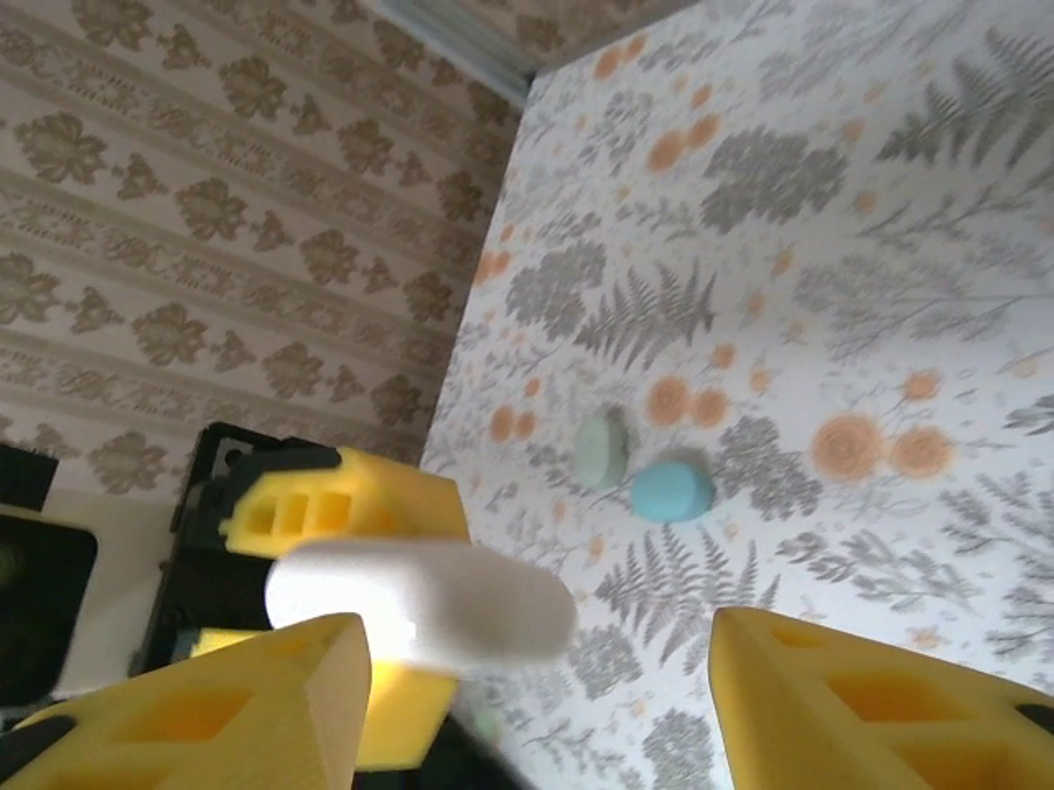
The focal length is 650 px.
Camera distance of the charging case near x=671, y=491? Somewhere near 44.6 cm.
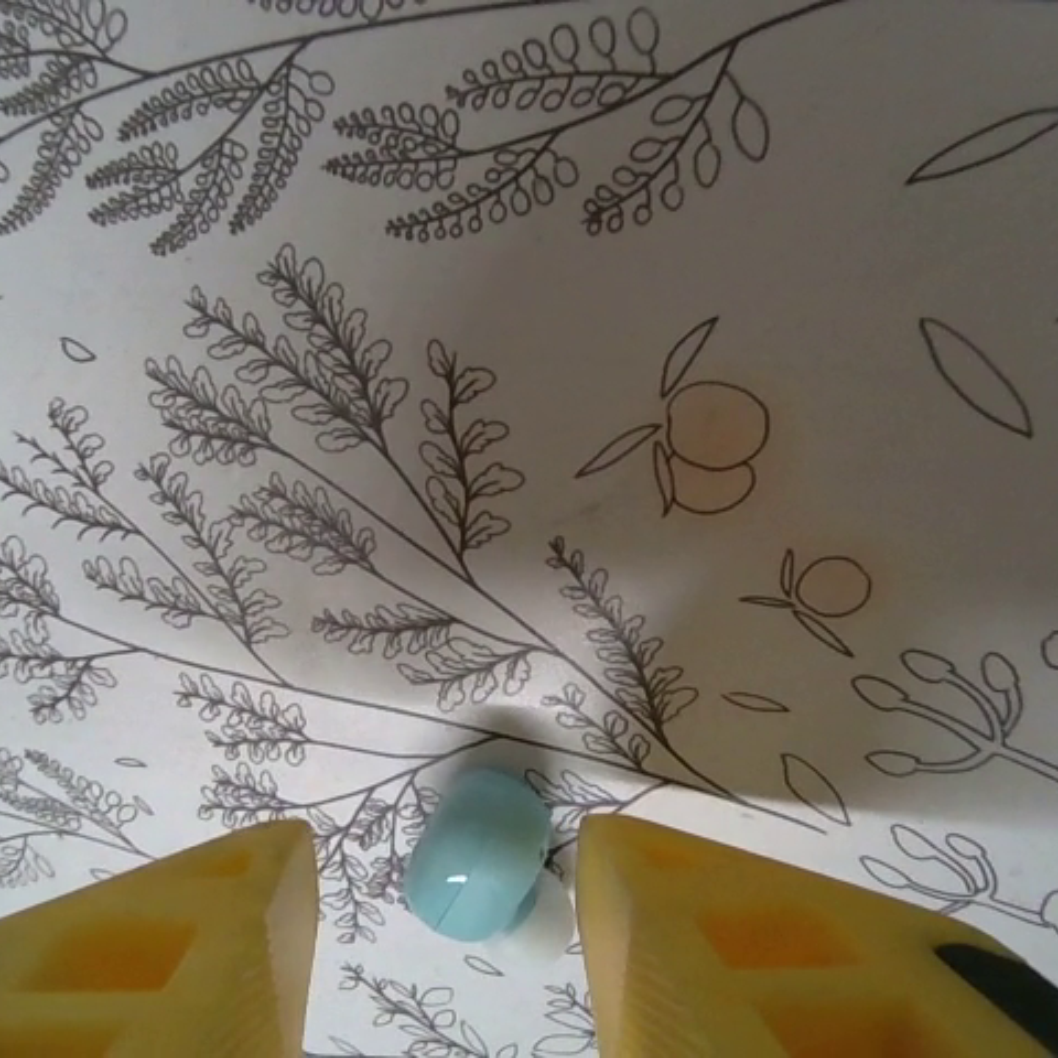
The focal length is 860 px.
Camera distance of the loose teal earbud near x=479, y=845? Somewhere near 9.9 cm.
